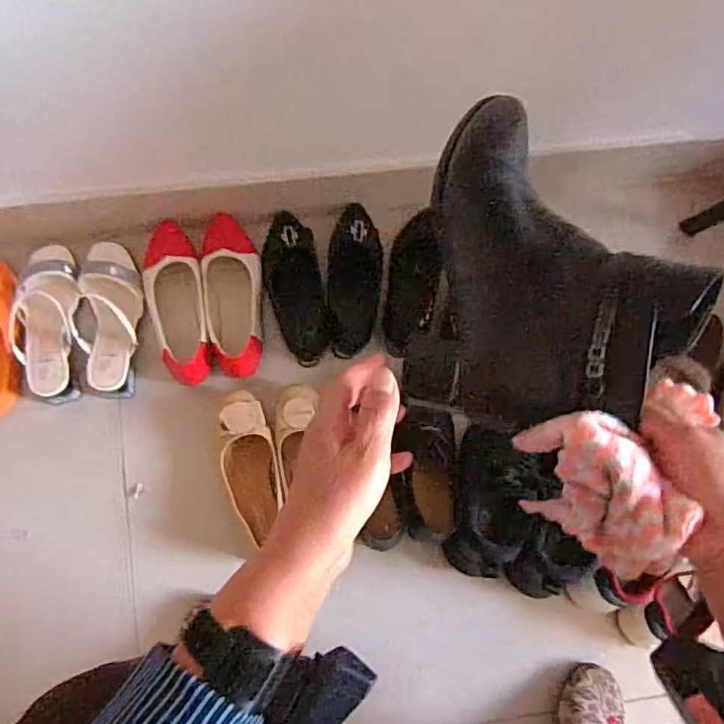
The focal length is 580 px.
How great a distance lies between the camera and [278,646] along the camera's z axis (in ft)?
0.945

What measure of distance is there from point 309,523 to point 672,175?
917 mm

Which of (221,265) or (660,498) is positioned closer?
(660,498)

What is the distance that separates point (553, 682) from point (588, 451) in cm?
61.0

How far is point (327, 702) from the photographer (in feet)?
0.950

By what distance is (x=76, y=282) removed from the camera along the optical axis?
2.788 ft

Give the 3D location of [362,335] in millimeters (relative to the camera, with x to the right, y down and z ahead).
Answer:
(-1, -34, 881)

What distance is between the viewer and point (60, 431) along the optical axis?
32.00 inches

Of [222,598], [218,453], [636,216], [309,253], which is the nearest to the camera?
[222,598]

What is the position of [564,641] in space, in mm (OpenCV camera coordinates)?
(275, 383, 754)

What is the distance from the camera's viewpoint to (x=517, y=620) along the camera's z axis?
0.767m

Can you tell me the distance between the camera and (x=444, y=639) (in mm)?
776

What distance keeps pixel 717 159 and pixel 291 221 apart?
2.159ft

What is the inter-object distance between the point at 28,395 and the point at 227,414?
0.283m

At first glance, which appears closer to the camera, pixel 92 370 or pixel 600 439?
pixel 600 439

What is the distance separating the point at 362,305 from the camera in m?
0.882

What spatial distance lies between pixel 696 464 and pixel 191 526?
696mm

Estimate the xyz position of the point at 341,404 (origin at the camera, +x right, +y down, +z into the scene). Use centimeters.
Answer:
(-1.3, 2.8, 35.4)

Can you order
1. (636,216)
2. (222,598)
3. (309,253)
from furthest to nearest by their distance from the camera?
(636,216)
(309,253)
(222,598)

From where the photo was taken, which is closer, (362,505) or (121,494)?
(362,505)

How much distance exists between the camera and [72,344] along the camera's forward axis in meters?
0.812

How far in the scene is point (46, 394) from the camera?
2.597ft

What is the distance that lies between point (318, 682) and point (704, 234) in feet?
3.159
